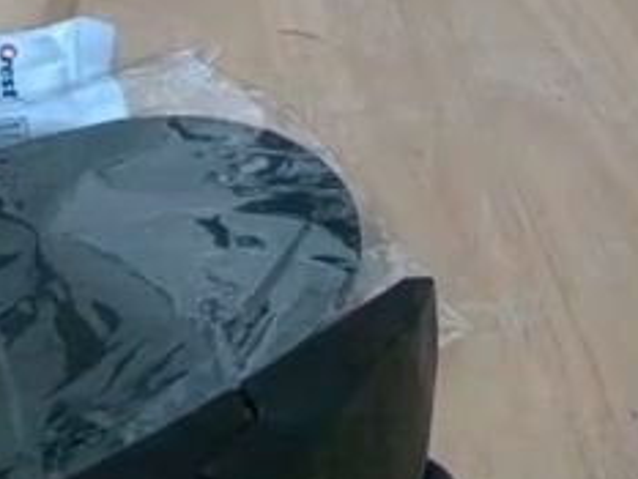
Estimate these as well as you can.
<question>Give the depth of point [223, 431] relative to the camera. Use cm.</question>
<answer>7.3 cm</answer>
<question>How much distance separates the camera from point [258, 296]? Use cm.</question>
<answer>16.3 cm</answer>
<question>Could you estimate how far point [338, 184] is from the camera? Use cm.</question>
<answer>17.7 cm</answer>
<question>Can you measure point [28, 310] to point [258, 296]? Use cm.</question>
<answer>3.6 cm</answer>
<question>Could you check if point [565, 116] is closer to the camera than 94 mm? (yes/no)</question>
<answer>No</answer>
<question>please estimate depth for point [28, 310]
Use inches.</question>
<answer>6.4 in</answer>
